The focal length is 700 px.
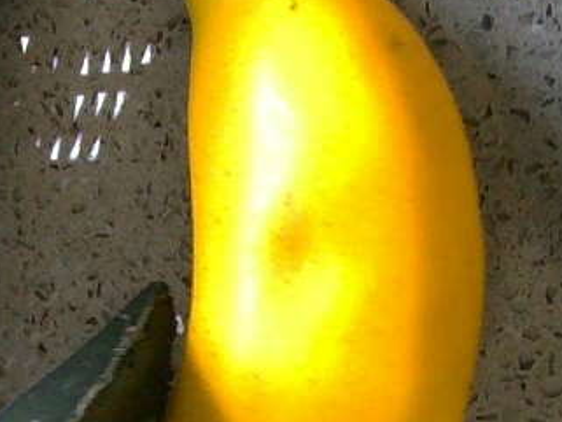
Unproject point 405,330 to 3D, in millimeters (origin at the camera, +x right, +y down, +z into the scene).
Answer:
(14, 14, 80)

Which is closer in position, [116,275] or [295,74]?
[295,74]

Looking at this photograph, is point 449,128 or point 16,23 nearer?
point 449,128

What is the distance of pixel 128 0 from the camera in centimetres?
12.7

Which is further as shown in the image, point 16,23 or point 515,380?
point 16,23

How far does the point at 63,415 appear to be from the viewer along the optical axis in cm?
7.5

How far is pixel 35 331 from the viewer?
14.8cm

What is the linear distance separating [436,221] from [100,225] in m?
0.08

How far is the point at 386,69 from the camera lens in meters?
0.08

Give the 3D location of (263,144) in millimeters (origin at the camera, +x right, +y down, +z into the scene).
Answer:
(-2, -8, 83)

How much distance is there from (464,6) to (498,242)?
0.04 meters

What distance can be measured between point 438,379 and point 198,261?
3.3 cm

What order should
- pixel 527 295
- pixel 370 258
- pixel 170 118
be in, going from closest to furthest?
pixel 370 258 < pixel 527 295 < pixel 170 118

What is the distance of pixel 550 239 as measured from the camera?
0.334ft

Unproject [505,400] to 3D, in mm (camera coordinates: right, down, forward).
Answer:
(35, 30, 109)

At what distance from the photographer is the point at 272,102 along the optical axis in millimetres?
83

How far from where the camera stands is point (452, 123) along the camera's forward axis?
85mm

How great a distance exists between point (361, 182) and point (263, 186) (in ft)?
0.04

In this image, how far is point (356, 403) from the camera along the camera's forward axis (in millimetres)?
81

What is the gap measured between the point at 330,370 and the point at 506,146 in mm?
45

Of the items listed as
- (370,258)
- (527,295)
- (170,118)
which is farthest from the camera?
(170,118)

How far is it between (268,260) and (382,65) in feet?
0.09

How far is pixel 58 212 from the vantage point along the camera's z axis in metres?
0.14
